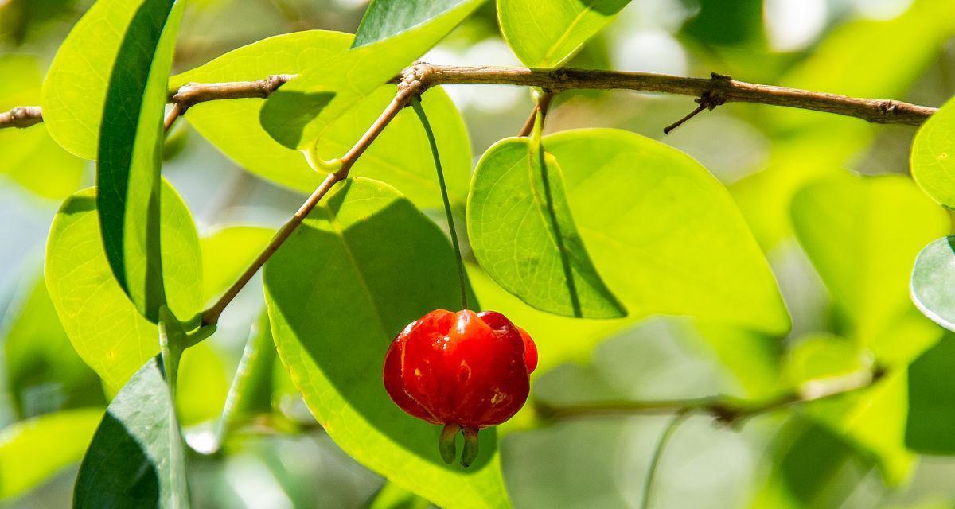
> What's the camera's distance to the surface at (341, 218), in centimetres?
22.1 centimetres
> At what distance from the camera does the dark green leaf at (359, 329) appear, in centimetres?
21.7 centimetres
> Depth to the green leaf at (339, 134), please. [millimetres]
236 millimetres
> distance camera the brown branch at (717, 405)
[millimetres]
291 millimetres
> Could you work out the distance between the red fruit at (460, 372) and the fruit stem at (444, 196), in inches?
1.2 inches
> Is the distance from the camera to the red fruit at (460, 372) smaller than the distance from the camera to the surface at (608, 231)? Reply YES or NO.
YES
